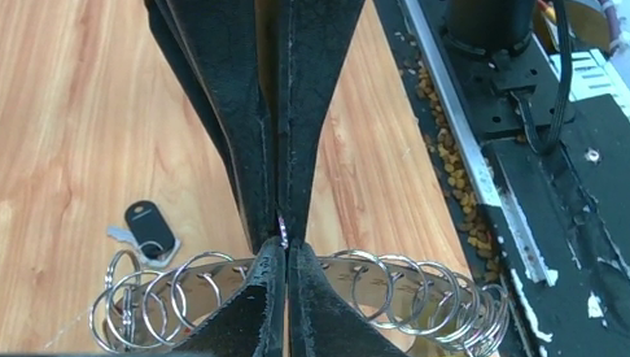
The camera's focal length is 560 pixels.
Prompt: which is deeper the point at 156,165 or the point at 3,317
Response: The farther one is the point at 156,165.

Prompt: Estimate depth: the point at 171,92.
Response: Maybe 0.438 metres.

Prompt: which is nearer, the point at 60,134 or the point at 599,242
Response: The point at 599,242 is nearer the lens.

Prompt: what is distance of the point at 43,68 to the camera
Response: Approximately 0.466 metres.

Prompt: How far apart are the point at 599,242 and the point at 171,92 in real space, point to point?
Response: The distance is about 0.317 metres.

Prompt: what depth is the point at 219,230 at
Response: Roughly 0.358 metres from the viewpoint.

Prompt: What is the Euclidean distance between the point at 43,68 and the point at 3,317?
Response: I get 0.228 metres.

